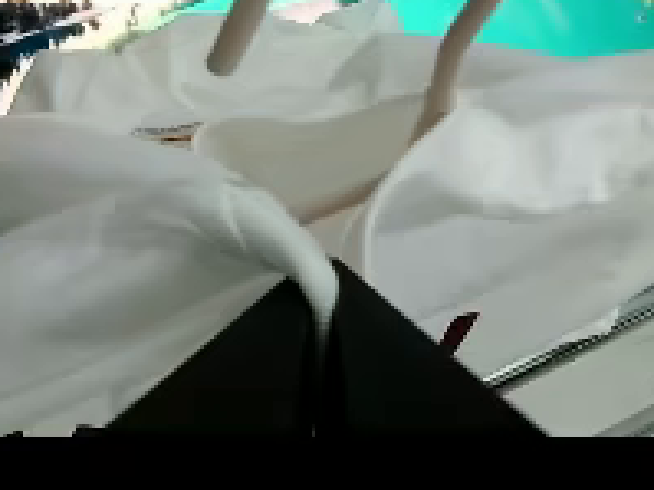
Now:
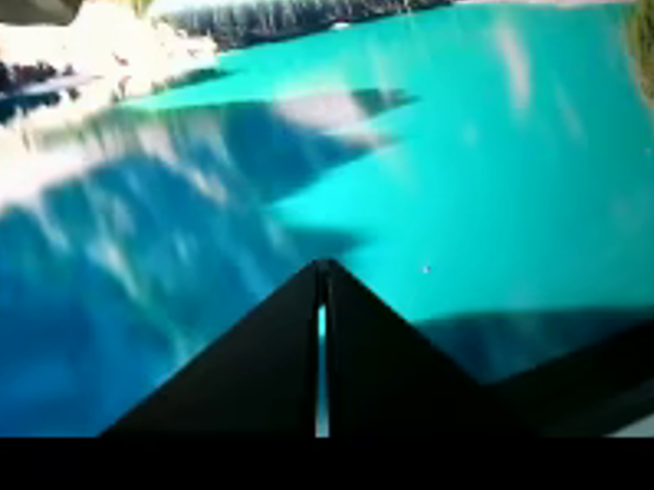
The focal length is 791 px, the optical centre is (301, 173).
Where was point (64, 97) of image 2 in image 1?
[87, 27]
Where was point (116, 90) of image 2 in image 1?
[129, 17]
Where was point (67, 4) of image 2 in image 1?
out of view
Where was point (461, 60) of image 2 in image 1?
out of view
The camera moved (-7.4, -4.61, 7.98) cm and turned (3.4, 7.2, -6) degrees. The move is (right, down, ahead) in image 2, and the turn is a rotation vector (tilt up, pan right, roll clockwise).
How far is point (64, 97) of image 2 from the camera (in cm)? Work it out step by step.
Match in image 1: (87, 27)
Lens distortion: small
Corrected for the turn = (87, 27) rotated by (-3.4, -7.2, 6) degrees = (-6, 42)
Shift in x = -6 - 64 = -70 px
Pixels from centre = -6 - 301 = -307 px
Depth = (focal length × move right - pixels from centre × move ahead) / shift = (791 × (-7.4) - (-307) × 7.98) / (-70) = (-5853.4 - (-2449.86)) / (-70) = -3403.54 / (-70) = 48.6 cm
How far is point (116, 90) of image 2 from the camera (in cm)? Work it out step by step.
Match in image 1: (129, 17)
Lens distortion: small
Corrected for the turn = (129, 17) rotated by (-3.4, -7.2, 6) degrees = (40, 38)
Shift in x = 40 - 116 = -76 px
Pixels from centre = 40 - 301 = -261 px
Depth = (focal length × move right - pixels from centre × move ahead) / shift = (791 × (-7.4) - (-261) × 7.98) / (-76) = (-5853.4 - (-2082.78)) / (-76) = -3770.62 / (-76) = 49.6 cm
